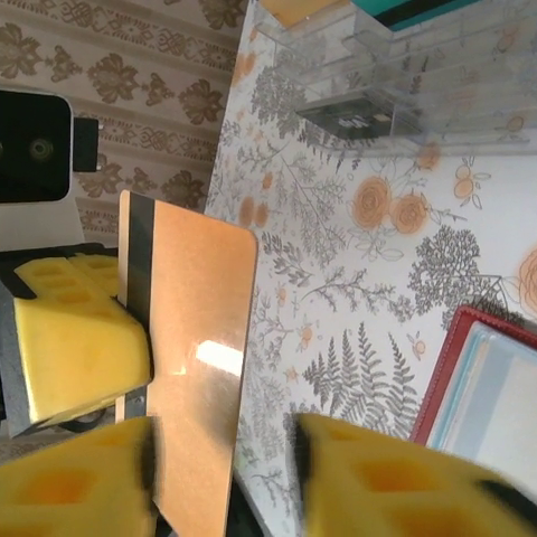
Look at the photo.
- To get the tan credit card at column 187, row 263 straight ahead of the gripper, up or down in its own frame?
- up
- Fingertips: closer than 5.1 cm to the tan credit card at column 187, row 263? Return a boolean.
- true
